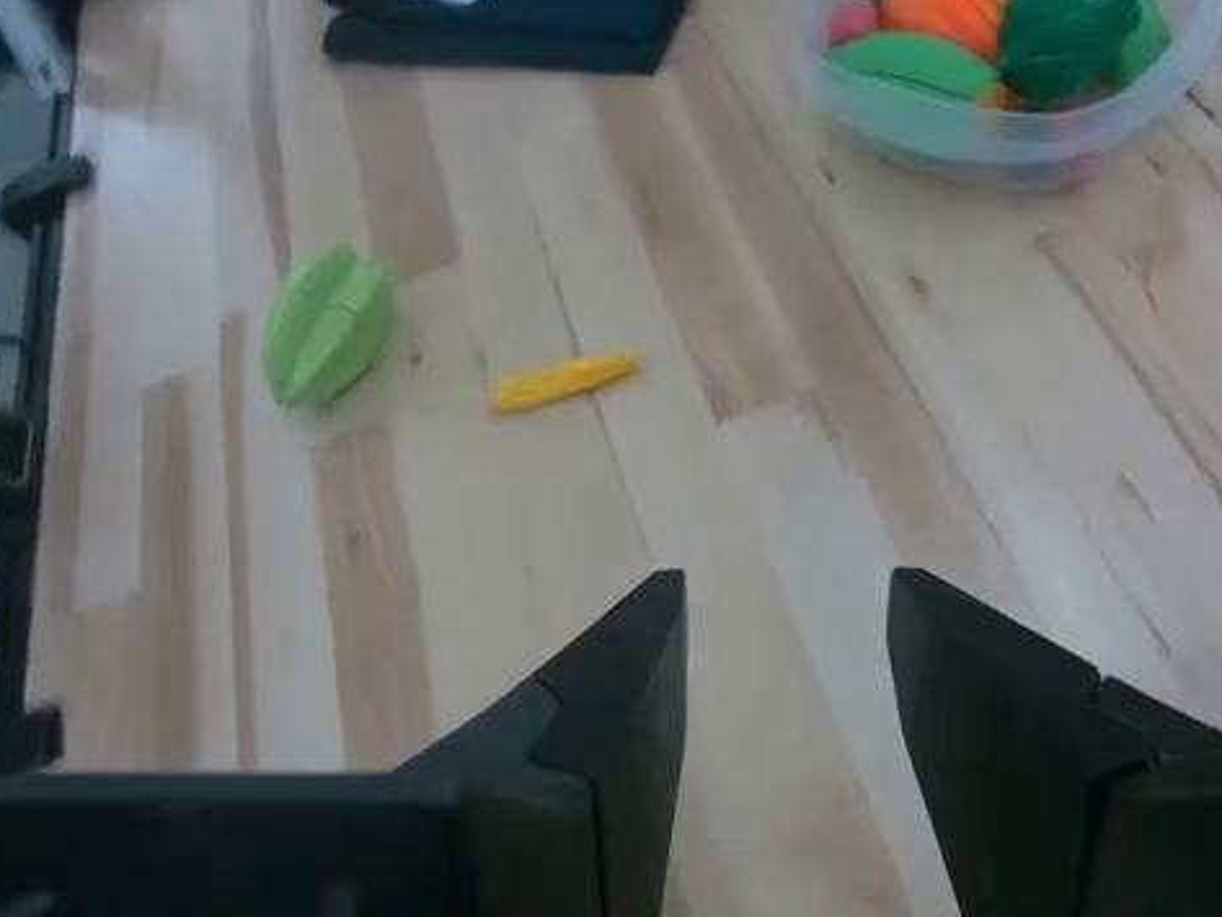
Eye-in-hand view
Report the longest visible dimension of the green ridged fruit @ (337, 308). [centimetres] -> 7.4 cm
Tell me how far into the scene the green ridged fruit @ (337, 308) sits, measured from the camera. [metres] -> 0.379 m
